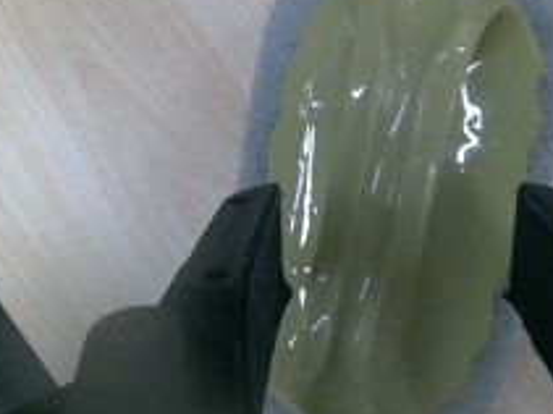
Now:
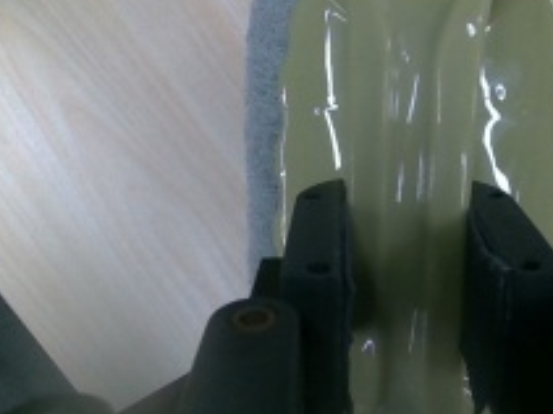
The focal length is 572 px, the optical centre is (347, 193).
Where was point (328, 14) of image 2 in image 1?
moved
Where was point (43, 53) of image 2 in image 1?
[55, 2]
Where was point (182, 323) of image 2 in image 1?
hidden
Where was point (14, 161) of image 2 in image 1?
[17, 131]
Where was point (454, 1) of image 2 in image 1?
moved
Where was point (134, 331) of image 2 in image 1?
hidden
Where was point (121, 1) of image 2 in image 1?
out of view
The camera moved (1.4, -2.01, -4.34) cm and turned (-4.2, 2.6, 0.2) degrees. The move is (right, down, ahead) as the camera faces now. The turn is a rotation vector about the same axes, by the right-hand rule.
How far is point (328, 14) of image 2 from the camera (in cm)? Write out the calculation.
Match in image 1: it moved, so can't triangulate
Estimated depth: about 11.6 cm
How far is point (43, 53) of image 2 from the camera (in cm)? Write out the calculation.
Match in image 1: (55, 2)
Lens distortion: small
With the camera's turn undone = (55, 2) rotated by (4.2, -2.6, -0.2) degrees = (12, -50)
Shift in y = -50 - 53 = -103 px
Pixels from centre = -50 - 193 = -243 px
Depth = (focal length * move down - pixels from centre * move ahead) / shift = (572 * (-2.01) - (-243) * (-4.34)) / (-103) = (-1149.72 - 1054.62) / (-103) = -2204.34 / (-103) = 21.4 cm
